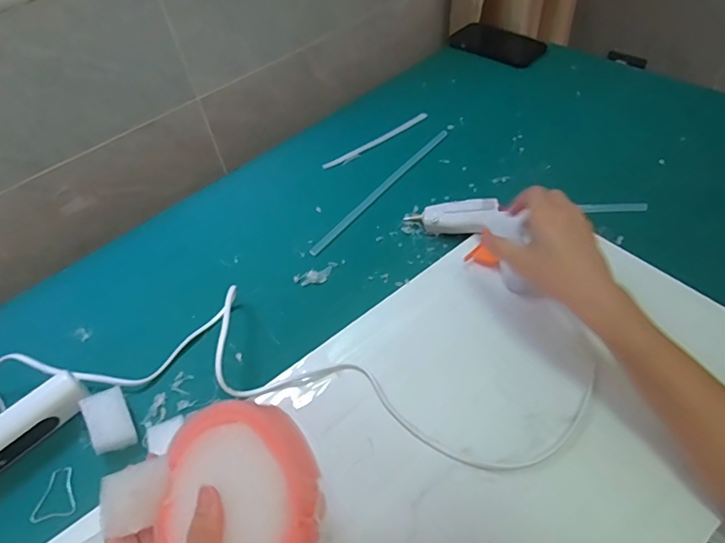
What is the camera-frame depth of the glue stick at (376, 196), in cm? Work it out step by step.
Edge pixels: (311, 255), (446, 130)
Actual span across the line of sight ~ 23.1 cm
Span in pixels = sqrt((446 - 311)**2 + (255 - 130)**2) = 184 px
Focal length ~ 470 px
Depth = focal length * actual span / span in pixels = 470 * 23.1 / 184 = 59.0 cm
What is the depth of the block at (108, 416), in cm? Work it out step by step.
Edge pixels: (98, 392), (118, 450)
Actual span across the line of sight ~ 5.2 cm
Span in pixels = sqrt((118 - 98)**2 + (450 - 392)**2) = 61 px
Depth = focal length * actual span / span in pixels = 470 * 5.2 / 61 = 40.1 cm
